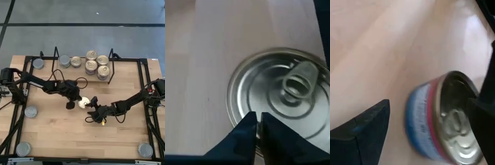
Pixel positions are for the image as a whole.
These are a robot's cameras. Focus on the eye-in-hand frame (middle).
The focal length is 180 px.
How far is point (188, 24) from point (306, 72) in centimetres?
11.2

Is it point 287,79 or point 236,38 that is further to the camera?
point 236,38

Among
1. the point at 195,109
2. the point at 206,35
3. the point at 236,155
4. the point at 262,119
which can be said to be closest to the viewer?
the point at 236,155

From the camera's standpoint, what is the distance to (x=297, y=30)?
6.92 inches

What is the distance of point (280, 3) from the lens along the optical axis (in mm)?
191

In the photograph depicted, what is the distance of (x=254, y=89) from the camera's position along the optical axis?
5.17 inches

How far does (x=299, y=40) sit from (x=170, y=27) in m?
0.119

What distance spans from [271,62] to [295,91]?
1.17 inches

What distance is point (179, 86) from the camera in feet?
0.440

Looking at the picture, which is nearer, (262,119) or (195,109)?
(262,119)

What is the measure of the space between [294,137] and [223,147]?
29 mm

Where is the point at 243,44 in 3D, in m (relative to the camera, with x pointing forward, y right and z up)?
(0.161, -0.004, 0.034)

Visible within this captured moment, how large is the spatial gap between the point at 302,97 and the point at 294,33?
74mm

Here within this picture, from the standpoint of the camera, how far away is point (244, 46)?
0.526ft

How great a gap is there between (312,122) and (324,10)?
0.071 metres

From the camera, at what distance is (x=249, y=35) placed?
0.548ft

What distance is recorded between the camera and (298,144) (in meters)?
0.067

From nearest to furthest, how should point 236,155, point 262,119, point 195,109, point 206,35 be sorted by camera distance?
point 236,155, point 262,119, point 195,109, point 206,35

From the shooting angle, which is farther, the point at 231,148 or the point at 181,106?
the point at 181,106

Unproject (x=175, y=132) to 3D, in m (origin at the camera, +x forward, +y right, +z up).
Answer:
(0.119, -0.049, -0.034)

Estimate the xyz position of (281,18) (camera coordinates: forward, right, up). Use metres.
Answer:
(0.182, 0.034, 0.063)

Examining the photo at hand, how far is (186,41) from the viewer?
6.15 inches

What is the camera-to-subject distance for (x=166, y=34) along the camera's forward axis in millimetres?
157
